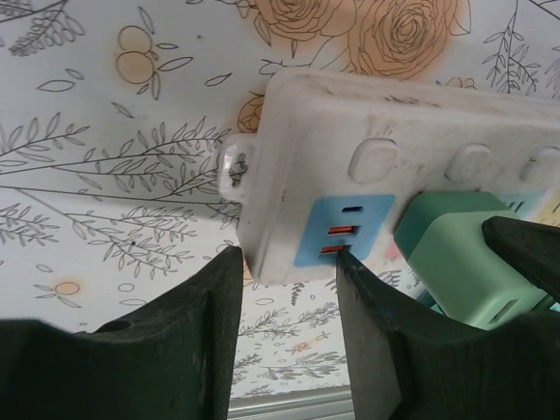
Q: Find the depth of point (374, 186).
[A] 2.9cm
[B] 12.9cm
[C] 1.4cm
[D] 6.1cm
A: [B]
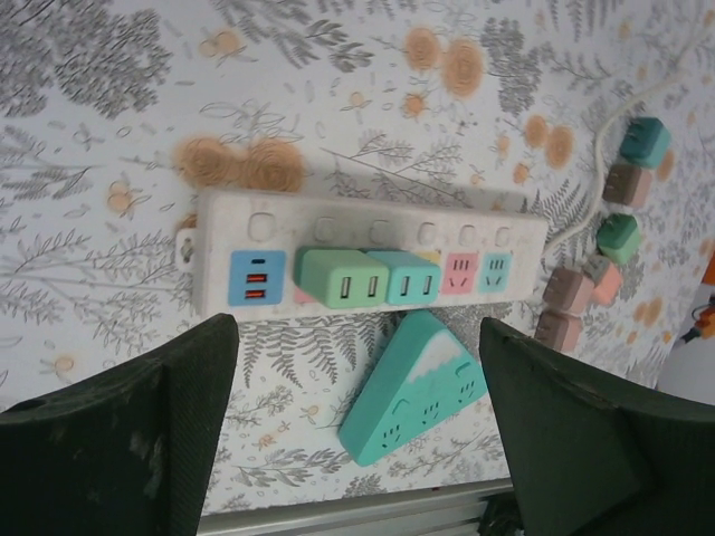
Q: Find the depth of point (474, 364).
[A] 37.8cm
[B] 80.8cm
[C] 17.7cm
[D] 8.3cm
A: [A]
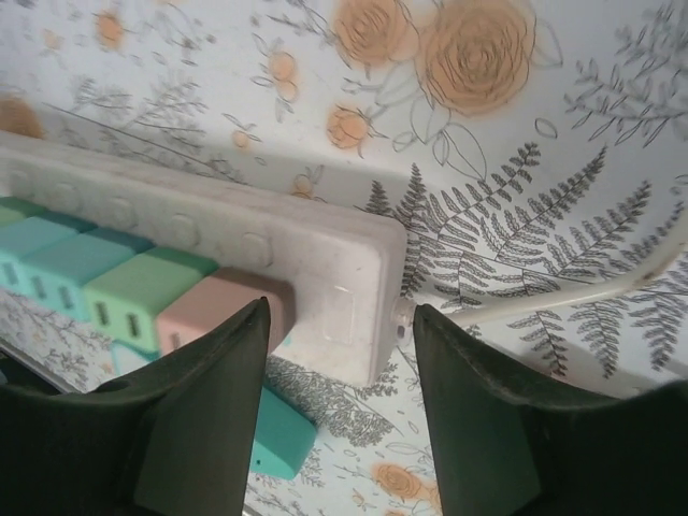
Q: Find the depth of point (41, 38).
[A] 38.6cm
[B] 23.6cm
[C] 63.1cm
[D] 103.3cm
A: [B]
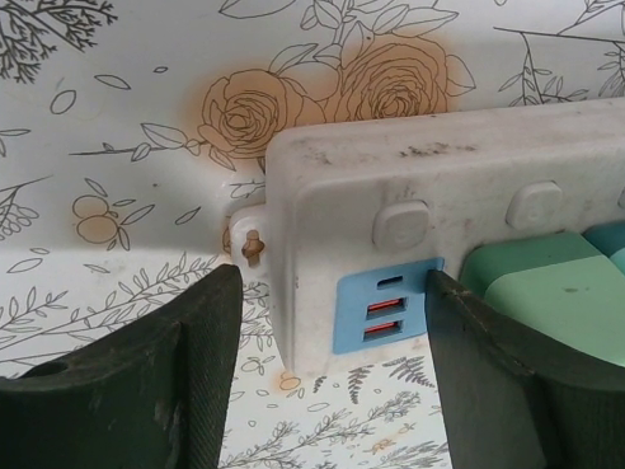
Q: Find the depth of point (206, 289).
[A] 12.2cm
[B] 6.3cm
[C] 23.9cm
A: [A]
